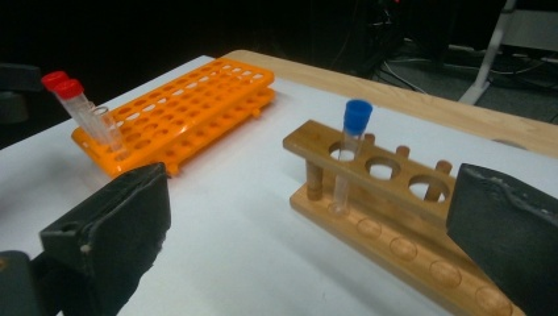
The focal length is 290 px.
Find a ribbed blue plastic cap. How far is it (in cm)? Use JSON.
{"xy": [359, 108], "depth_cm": 17.2}
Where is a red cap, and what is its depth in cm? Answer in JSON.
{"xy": [54, 77], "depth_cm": 27.4}
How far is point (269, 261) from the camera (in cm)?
23.9
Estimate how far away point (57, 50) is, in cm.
88.6
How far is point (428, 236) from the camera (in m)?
0.223
